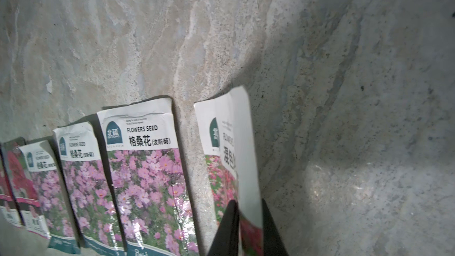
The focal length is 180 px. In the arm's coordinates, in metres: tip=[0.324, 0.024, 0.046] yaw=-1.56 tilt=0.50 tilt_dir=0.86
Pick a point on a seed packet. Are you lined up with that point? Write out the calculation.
Seed packet: pixel (137, 126)
Spot straight below the gripper: (265, 170)
Error right in the image ≈ -0.137 m
Error up in the image ≈ 0.019 m
Image right, in the arm's axes = (cos(yaw), sin(yaw)) = (cos(-1.56), sin(-1.56)) = (0.011, -1.000)
Image up, in the arm's axes = (-sin(yaw), cos(yaw)) = (1.000, 0.011)
Move = error right × image right + error up × image up = -0.137 × (0.011, -1.000) + 0.019 × (1.000, 0.011) = (0.017, 0.137) m
Goal = tip + move = (0.324, 0.024) + (0.017, 0.137) = (0.341, 0.161) m
Length of the move = √(0.017² + 0.137²) = 0.138 m
Lined up (within 0.02 m)? 0.138 ≥ 0.02, so no
